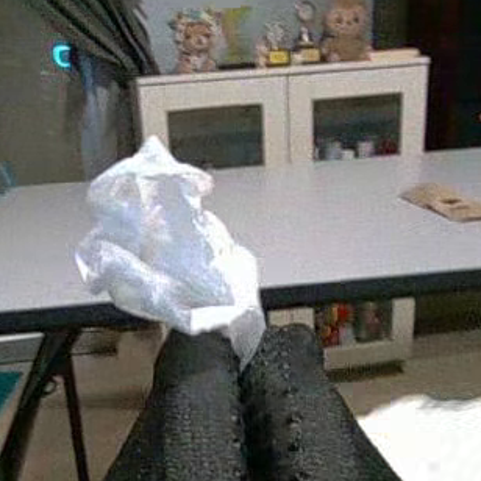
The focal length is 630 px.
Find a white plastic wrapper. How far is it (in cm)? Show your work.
Position in the image: (161, 253)
Edges: (88, 198), (258, 283)
Apparent size = √((258 - 88)² + (283 - 198)²) = 190 px
True size ≈ 3.0 cm
Depth = focal length · true size / apparent size = 630 · 3.0 / 190 = 9.9 cm
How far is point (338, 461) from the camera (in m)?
0.064
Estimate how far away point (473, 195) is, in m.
0.848
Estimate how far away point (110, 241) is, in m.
0.096
